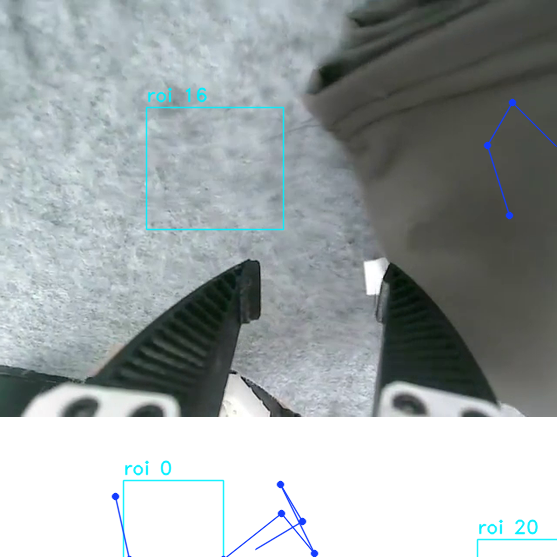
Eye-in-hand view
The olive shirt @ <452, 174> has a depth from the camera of 4.4in.
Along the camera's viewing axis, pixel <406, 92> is 4.0in out.
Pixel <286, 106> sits 5.2in from the camera.
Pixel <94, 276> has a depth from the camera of 7.7in.
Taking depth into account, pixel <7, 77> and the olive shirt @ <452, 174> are 6.0in apart.
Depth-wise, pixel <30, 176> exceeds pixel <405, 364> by 3.0in.
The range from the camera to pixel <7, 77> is 5.4in.
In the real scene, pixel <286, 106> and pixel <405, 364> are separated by 3.4in, point to point.
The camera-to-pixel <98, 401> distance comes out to 2.8in.
